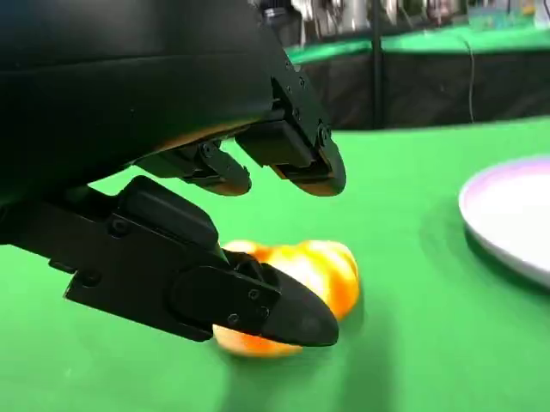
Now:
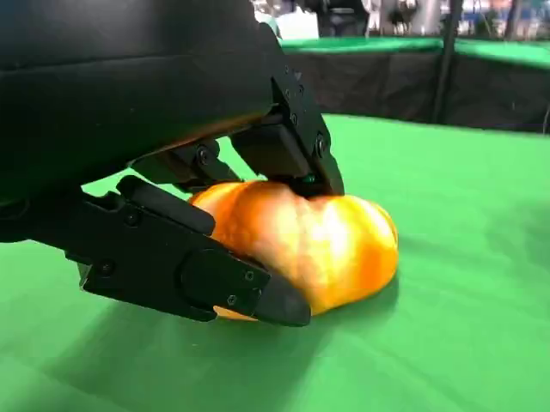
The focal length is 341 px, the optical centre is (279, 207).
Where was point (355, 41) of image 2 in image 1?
[293, 52]
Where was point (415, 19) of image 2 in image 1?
[344, 16]
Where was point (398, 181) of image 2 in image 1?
[352, 198]
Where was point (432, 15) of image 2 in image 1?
[358, 8]
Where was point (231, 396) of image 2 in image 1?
[270, 389]
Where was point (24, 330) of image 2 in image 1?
[117, 383]
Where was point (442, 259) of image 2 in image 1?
[389, 263]
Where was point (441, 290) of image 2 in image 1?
[390, 287]
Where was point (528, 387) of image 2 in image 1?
[443, 341]
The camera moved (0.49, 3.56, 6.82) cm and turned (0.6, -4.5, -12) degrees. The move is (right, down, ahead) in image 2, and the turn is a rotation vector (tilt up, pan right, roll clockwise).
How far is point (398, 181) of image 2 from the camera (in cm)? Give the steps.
Match in image 1: (352, 198)
Lens distortion: small
Corrected for the turn = (352, 198) rotated by (-0.6, 4.5, 12) degrees = (380, 220)
Shift in y = 220 − 181 = 39 px
Pixels from centre = 220 − 207 = 13 px
Depth = (focal length × move down − pixels from centre × move ahead) ÷ shift = (341 × 3.56 − 13 × 6.82) ÷ 39 = (1213.96 − 88.66) ÷ 39 = 1125.3 ÷ 39 = 28.9 cm
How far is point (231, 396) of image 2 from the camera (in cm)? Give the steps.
Match in image 1: (270, 389)
Lens distortion: small
Corrected for the turn = (270, 389) rotated by (-0.6, 4.5, 12) degrees = (258, 390)
Shift in x = 258 − 231 = 27 px
Pixels from centre = 258 − 279 = -21 px
Depth = (focal length × move right − pixels from centre × move ahead) ÷ shift = (341 × 0.49 − (-21) × 6.82) ÷ 27 = (167.09 − (-143.22)) ÷ 27 = 310.31 ÷ 27 = 11.5 cm
